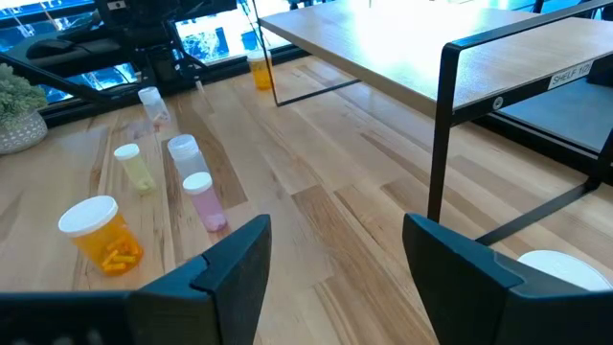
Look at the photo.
distance from fingertips to the white bottle cap located at column 86, row 217, in cm? Number only.
Answer:
25.7
remaining TCP advance to the yellowish bottle located at column 128, row 151, in cm? Number only.
Answer:
25.4
Please report the distance between the fingertips and the pink bottle located at column 198, row 188. In cm, please. Number only.
Answer:
21.3
